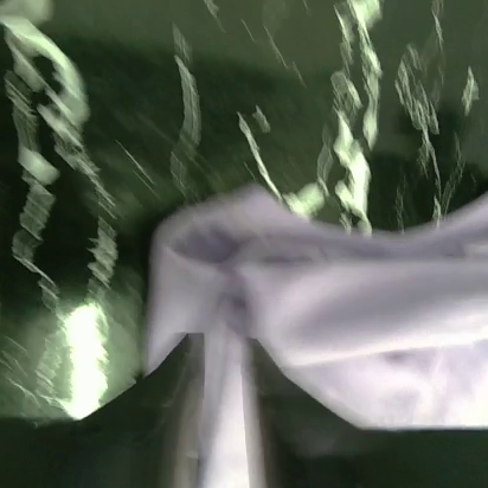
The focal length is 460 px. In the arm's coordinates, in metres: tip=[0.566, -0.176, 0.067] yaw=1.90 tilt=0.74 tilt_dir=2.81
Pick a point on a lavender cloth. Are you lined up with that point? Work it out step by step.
Lavender cloth: at (406, 331)
Going straight down, the gripper lands at: (168, 307)
Offset right in the image ≈ 0.101 m
Offset up in the image ≈ -0.017 m
Image right, in the arm's axes = (cos(yaw), sin(yaw)) = (cos(1.90), sin(1.90)) = (-0.323, 0.946)
Image up, in the arm's axes = (-sin(yaw), cos(yaw)) = (-0.946, -0.323)
Move = offset right · image right + offset up · image up = 0.101 · (-0.323, 0.946) + (-0.017) · (-0.946, -0.323) = (-0.017, 0.101) m
Target = tip + move = (0.566, -0.176) + (-0.017, 0.101) = (0.549, -0.075) m
Length of the move = √((-0.017)² + 0.101²) = 0.102 m
Lined up (within 0.02 m)? 0.102 ≥ 0.02, so no
